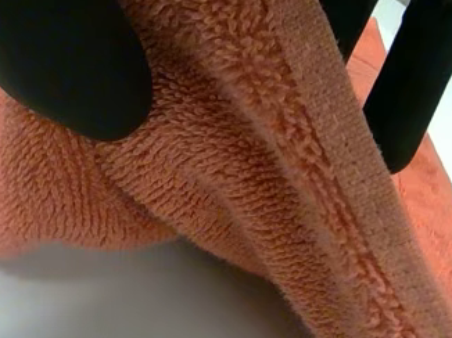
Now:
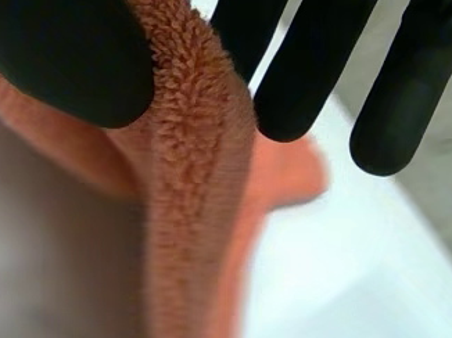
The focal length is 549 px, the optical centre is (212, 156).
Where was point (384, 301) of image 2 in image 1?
out of view
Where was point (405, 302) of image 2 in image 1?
out of view
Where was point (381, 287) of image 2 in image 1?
out of view
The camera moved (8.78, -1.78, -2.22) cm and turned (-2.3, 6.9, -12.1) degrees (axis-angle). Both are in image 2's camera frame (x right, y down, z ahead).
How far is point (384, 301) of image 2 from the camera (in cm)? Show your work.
Same point in image 1: out of view, so can't triangulate
Depth by eye ~ 44.3 cm
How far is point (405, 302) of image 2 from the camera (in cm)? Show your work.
Same point in image 1: out of view, so can't triangulate
Depth by eye ~ 46.6 cm
